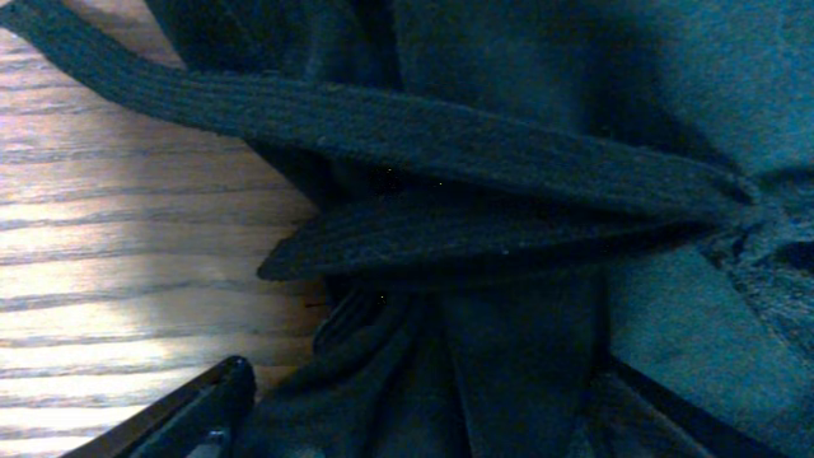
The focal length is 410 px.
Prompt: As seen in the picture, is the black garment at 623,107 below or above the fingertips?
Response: above

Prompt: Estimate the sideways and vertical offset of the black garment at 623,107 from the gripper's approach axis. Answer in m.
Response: right 0.06 meters; up 0.05 meters

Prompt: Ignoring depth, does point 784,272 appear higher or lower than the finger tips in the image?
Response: higher

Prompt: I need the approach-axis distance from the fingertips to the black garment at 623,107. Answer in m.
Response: approximately 0.04 meters

